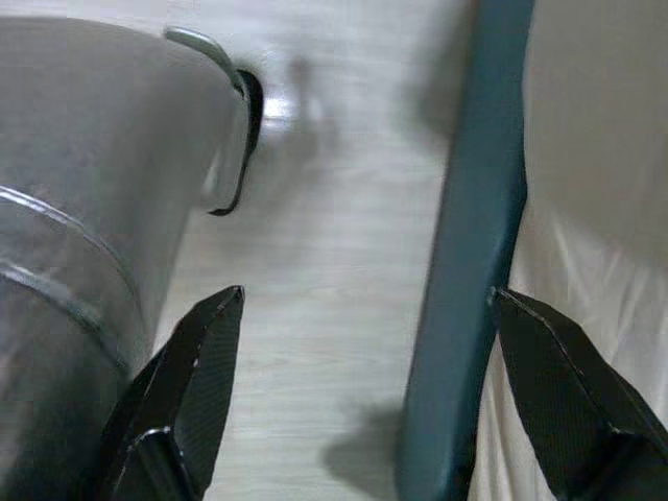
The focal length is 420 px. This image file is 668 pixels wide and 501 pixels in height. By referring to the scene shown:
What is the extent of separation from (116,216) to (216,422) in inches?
2.05

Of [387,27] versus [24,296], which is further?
[387,27]

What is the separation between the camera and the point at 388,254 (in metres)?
0.641

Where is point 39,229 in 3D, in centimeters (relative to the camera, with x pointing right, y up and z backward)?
(-5.8, 0.3, -8.3)

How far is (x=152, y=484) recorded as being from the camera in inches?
2.62

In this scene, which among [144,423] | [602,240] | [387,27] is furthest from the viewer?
[387,27]

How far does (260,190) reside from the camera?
1.929 ft

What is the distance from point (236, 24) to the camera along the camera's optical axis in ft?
1.678

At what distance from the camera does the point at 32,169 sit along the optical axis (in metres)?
0.090

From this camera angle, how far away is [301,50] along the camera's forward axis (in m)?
0.529

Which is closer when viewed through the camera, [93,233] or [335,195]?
[93,233]

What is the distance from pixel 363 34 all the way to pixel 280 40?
105 millimetres

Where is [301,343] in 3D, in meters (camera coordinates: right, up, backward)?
(-0.054, -0.159, -0.682)

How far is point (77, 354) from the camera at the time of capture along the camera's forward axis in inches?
3.14

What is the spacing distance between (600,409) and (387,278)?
587 mm

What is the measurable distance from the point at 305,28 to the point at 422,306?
1.428 ft

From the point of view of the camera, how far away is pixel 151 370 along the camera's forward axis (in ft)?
0.244

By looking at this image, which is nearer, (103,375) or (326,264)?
(103,375)

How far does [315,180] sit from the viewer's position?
0.591 metres

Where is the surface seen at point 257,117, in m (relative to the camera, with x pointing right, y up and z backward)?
(-0.101, 0.168, -0.556)

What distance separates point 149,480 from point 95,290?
0.039 meters

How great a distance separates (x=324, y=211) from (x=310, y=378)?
29.0cm

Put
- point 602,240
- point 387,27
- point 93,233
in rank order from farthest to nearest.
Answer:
point 387,27, point 602,240, point 93,233
